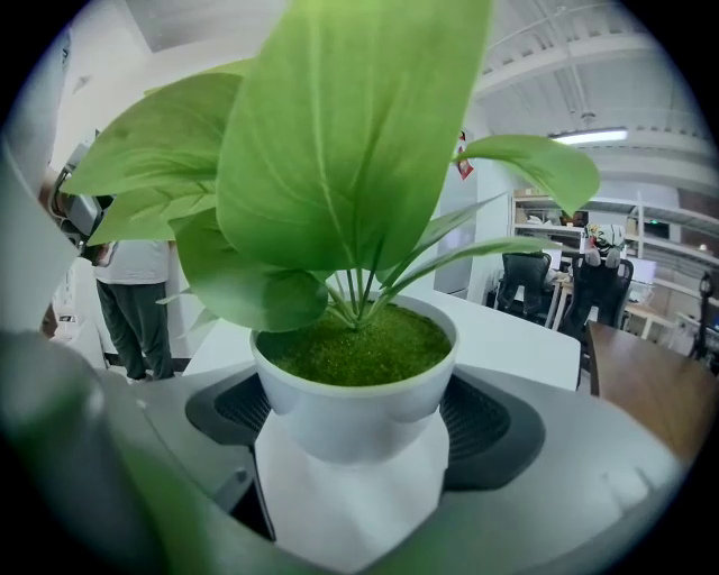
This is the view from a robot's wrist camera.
Depth to the spot at pixel [501, 306], please. Measure in metres. Leave out the unit.

1.53

I'm wondering how far the spot at pixel [503, 216] is from the spot at pixel [454, 173]. Measure in metres. Leave out the unit.

2.12

what depth is the spot at pixel [507, 325] at
Measure in metres. Leave out the unit.

0.27

Tell me how far into the scene the spot at pixel [503, 216] sits, measured from the camera. Measure in metres. Leave out the unit.

1.92

Which one's further back, the spot at pixel [499, 301] or the spot at pixel [470, 235]?

spot at pixel [499, 301]

